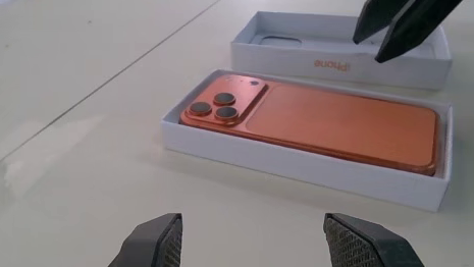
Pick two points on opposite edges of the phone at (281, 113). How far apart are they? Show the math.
Real span ≈ 15.7 cm
Edge pixels: (196, 97), (436, 143)
Span in pixels = sqrt((436 - 196)^2 + (143 - 97)^2) = 244 px
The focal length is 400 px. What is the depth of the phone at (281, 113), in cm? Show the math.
Depth = focal length * real span / span in pixels = 400 * 15.7 / 244 = 25.7 cm
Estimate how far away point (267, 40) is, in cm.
40.9
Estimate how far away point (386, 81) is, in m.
0.329
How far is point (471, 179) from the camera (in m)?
0.234
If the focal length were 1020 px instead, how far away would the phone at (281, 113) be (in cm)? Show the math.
Depth = focal length * real span / span in pixels = 1020 * 15.7 / 244 = 65.6 cm
